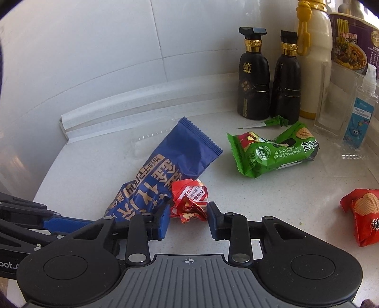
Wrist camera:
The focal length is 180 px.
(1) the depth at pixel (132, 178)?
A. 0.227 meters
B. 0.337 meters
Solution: A.
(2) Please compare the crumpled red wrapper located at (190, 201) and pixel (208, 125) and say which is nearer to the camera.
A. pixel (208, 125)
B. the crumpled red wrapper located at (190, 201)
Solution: B.
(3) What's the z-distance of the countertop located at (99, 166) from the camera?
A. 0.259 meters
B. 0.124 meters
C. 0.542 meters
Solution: A.
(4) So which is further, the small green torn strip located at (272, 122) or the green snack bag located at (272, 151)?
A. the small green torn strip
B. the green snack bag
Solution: A.
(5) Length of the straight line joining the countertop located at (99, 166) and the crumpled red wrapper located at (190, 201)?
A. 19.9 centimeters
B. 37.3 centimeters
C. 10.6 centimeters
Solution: A.
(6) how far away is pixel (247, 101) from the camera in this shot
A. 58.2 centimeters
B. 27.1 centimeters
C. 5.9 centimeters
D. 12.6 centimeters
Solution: B.
